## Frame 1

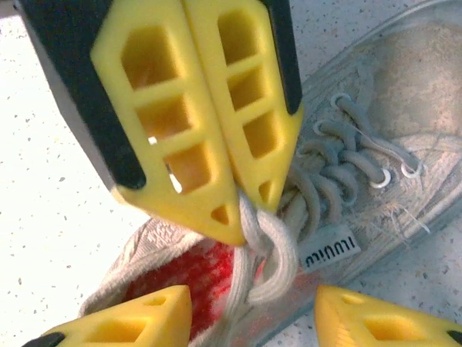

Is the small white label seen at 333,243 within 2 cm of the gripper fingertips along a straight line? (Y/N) N
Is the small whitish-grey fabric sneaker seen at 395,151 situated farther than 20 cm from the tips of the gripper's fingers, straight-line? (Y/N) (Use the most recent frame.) N
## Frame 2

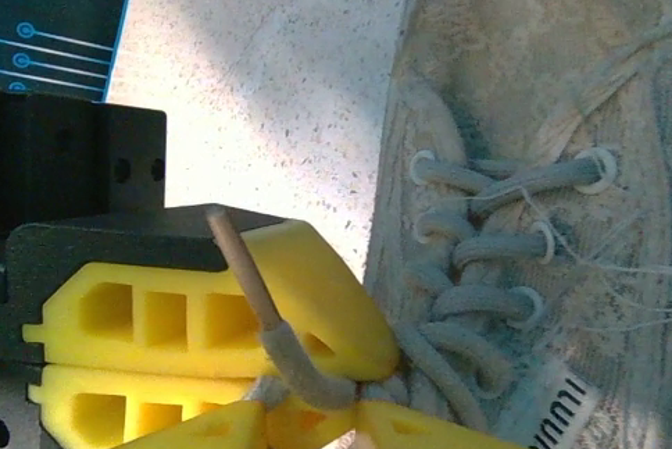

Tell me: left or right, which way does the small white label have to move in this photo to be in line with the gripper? left
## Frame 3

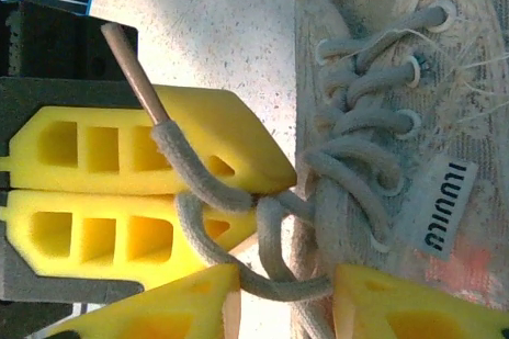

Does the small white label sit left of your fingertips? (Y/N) N
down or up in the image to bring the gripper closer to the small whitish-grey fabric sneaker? up
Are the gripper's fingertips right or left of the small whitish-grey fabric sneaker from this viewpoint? left
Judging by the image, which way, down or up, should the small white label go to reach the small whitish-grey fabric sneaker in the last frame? up
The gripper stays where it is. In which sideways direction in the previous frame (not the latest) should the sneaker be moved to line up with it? left
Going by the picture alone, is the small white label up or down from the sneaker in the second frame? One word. down
